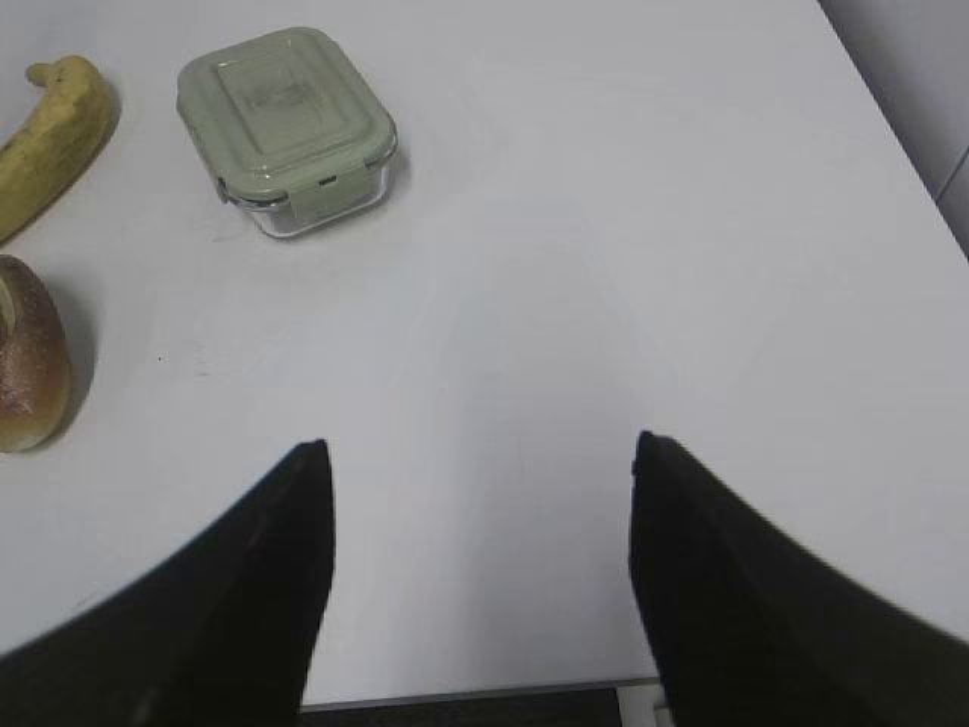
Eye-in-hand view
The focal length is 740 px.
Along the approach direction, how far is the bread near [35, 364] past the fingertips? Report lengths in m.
0.238 m
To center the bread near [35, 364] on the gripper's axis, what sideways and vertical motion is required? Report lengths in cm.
21.6 cm left; 9.3 cm down
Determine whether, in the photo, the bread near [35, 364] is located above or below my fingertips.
above
